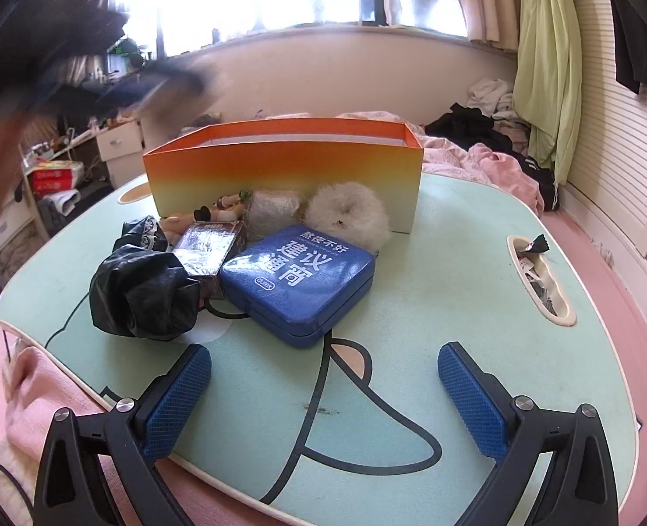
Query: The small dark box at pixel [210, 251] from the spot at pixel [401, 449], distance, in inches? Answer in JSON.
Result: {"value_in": 5.5}
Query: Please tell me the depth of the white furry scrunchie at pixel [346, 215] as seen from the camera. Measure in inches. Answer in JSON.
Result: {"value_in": 6.6}
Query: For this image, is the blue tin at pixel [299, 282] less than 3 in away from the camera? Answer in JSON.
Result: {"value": false}
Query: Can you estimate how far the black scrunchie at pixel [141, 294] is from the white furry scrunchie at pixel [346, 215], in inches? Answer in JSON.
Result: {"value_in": 4.9}
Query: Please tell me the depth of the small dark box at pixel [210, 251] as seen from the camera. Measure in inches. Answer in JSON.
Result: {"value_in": 5.9}
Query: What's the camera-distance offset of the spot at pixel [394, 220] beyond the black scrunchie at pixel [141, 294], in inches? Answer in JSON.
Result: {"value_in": 4.1}
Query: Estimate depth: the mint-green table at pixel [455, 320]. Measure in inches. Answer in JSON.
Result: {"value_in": 5.1}
